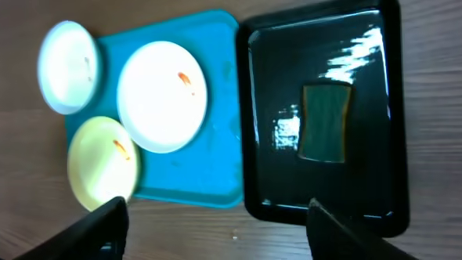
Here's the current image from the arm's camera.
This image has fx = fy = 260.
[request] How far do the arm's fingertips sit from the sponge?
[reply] That's about 25.7 centimeters.
